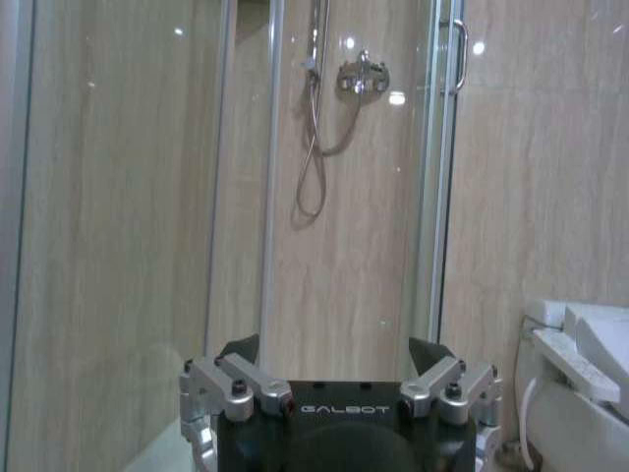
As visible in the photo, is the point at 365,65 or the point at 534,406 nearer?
the point at 534,406

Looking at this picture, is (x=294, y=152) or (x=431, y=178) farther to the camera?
(x=294, y=152)

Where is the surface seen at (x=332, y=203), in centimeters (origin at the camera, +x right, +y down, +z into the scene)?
(5.5, -9.6, 131.5)

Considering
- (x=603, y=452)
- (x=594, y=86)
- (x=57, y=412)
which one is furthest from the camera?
(x=594, y=86)

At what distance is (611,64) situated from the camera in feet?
4.02

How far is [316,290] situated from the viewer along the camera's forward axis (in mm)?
1305

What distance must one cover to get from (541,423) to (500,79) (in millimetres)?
945

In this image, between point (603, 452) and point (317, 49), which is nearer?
point (603, 452)

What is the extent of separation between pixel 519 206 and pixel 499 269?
0.20 metres

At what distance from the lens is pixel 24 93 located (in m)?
0.51

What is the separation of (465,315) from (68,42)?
4.283 feet

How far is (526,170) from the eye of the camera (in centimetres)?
124.8

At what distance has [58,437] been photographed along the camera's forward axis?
57.6 centimetres

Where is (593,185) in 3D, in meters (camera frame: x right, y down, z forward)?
(1.041, -0.136, 1.220)

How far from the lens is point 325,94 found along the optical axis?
1341 mm

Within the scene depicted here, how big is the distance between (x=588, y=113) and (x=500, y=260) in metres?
0.53

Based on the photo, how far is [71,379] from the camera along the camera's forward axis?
578 mm

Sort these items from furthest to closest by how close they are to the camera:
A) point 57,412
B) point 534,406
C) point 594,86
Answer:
point 594,86, point 534,406, point 57,412

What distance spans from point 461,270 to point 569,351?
16.00 inches

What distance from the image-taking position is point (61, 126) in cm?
55.3

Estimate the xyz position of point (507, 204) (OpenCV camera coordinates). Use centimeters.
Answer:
(73.4, -8.7, 124.9)

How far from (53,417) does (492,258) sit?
4.407ft

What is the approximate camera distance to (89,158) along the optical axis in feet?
1.83
